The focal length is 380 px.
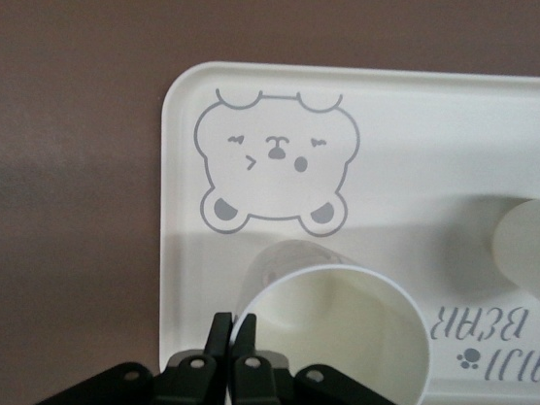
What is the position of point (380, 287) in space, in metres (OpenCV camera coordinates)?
(0.049, 0.038, 0.168)

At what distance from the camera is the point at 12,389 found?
24.9 centimetres

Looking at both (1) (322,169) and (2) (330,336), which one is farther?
(1) (322,169)

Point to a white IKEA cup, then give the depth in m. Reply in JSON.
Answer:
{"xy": [332, 323], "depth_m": 0.218}

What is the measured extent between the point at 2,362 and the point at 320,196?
24.2cm

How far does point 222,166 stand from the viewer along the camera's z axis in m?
0.237

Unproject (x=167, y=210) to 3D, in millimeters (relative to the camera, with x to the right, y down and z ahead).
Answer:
(-64, 5, 234)

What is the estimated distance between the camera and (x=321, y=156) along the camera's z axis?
239 mm

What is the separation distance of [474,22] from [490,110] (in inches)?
2.17

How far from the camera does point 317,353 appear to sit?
21.2cm

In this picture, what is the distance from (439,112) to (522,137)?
0.056 m

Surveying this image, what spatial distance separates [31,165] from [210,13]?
14.8 cm

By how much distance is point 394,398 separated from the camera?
15.2 cm

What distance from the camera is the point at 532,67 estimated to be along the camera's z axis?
0.793 ft

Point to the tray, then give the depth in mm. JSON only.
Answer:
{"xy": [410, 133], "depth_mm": 240}

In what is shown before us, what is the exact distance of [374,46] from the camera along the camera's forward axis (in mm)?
236

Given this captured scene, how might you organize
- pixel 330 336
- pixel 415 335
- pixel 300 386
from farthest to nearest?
1. pixel 330 336
2. pixel 415 335
3. pixel 300 386

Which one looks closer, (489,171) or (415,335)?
(415,335)

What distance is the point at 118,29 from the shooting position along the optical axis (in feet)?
0.749
